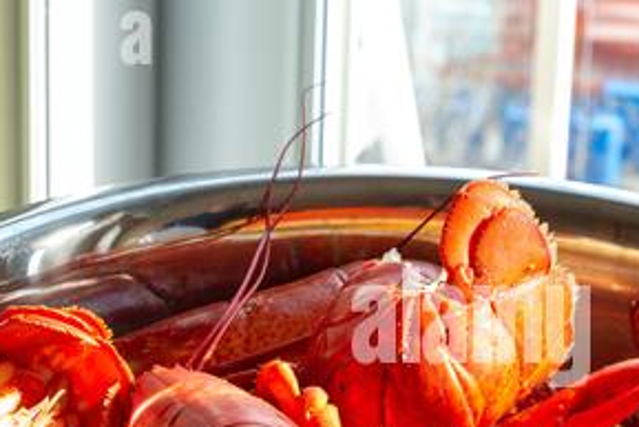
depth of the lobster antenna at (x=259, y=248)
(in centimetres)
About 90.7 cm

